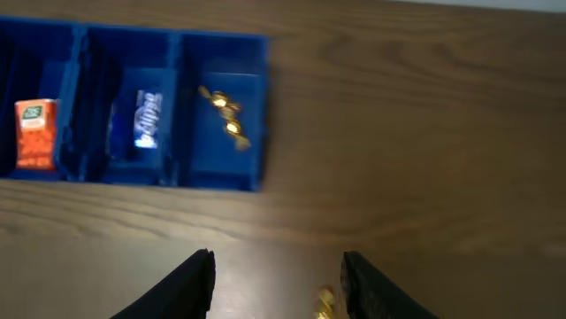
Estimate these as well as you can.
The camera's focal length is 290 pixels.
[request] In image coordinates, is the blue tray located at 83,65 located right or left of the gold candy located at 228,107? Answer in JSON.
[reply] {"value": "left"}
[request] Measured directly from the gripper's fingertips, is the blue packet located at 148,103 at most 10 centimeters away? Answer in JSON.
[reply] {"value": false}
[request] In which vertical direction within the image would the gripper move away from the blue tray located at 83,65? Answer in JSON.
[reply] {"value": "down"}
